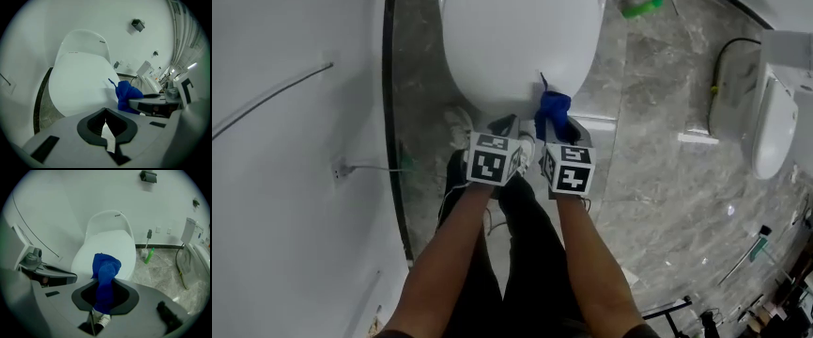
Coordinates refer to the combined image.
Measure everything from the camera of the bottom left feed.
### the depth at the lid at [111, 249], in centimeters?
About 25.4 cm from the camera.

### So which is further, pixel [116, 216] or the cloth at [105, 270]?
Pixel [116, 216].

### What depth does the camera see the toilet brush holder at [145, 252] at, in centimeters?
Maybe 59.9 cm.

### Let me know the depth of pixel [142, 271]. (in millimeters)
Estimated at 509 mm.

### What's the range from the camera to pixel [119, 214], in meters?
That's 0.345 m.

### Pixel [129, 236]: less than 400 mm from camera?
Yes.

